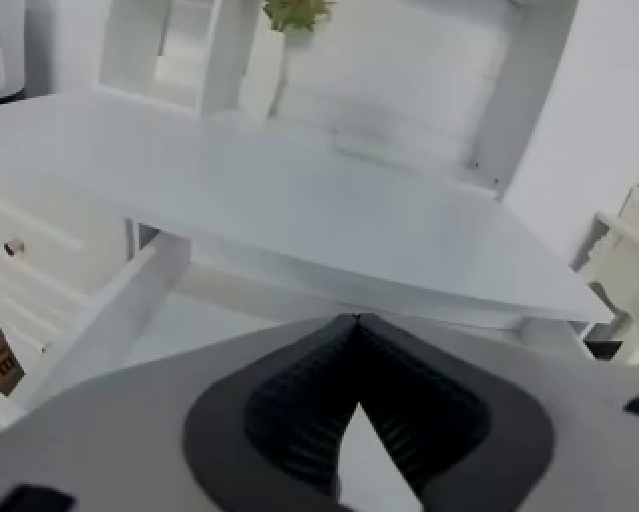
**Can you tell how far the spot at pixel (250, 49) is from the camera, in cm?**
The depth of the spot at pixel (250, 49) is 65.7cm.

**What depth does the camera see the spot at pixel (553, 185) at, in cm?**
Measured from the camera, the spot at pixel (553, 185) is 81.0cm away.

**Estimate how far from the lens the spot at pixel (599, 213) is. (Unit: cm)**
Relative to the camera, the spot at pixel (599, 213) sits at a depth of 84.3cm.

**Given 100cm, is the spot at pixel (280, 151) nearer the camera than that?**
Yes

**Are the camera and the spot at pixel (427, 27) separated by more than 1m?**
No

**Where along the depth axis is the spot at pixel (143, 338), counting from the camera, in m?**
Measured from the camera, the spot at pixel (143, 338) is 0.324m away.

